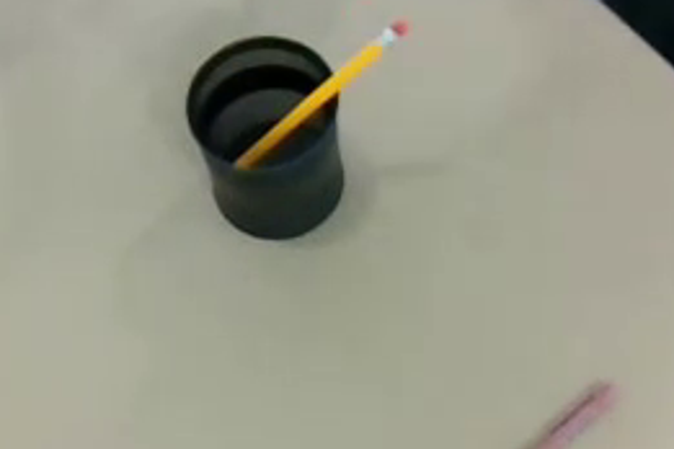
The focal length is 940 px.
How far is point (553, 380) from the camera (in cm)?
51.4
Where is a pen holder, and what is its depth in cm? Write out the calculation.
Location: (254, 78)
Edges: (246, 40), (291, 236)
Apparent span = √((291 - 246)² + (236 - 40)²) = 201 px
Real span ≈ 11.9 cm
Distance = focal length × real span / apparent span = 940 × 11.9 / 201 = 55.7 cm
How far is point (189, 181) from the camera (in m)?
0.593
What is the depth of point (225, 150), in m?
0.540
